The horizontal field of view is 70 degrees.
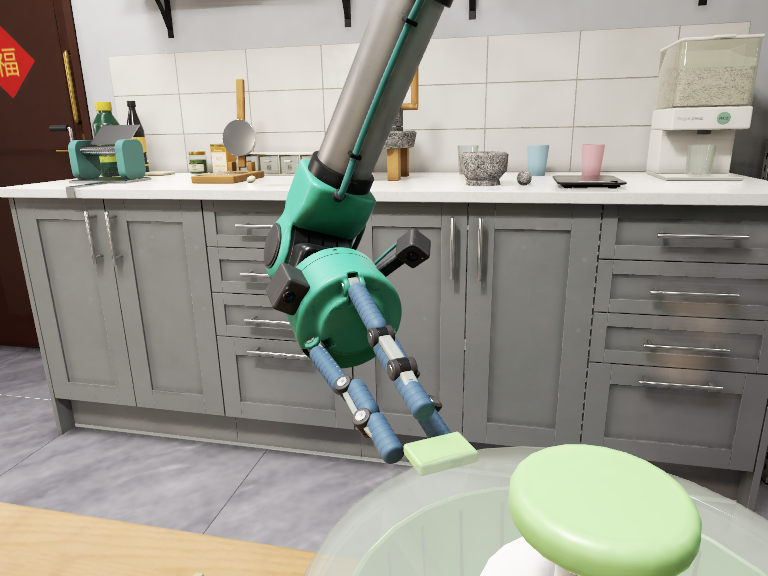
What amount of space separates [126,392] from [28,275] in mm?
513

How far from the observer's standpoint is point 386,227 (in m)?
1.53

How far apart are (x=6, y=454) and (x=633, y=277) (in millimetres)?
2118

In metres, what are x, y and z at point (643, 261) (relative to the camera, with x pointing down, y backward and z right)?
(-0.068, -1.397, 0.666)

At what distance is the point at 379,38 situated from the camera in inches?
19.15

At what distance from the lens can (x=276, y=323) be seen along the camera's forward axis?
5.364 feet

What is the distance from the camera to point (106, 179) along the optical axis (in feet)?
6.07

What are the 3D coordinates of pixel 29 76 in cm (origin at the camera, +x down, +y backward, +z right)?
(-92.9, -238.9, -155.7)

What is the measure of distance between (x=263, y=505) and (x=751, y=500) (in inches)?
54.42

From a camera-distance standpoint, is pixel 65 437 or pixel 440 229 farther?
pixel 65 437

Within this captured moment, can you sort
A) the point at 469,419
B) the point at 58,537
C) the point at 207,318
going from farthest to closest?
1. the point at 207,318
2. the point at 469,419
3. the point at 58,537

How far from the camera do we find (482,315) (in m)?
1.53

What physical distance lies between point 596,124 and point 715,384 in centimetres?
92.6

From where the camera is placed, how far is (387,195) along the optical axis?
1.46 m

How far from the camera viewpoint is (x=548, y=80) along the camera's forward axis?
185.4cm

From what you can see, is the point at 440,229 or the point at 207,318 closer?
the point at 440,229

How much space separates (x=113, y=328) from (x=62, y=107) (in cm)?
120.2

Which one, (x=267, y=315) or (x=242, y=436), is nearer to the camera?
(x=267, y=315)

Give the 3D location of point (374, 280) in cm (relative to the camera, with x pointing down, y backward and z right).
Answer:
(-0.7, -47.5, -0.8)

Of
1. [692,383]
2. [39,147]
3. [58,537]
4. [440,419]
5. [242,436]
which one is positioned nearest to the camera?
[440,419]

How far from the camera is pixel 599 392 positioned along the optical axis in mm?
1518

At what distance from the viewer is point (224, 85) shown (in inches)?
82.99

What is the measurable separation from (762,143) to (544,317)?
3.267 feet
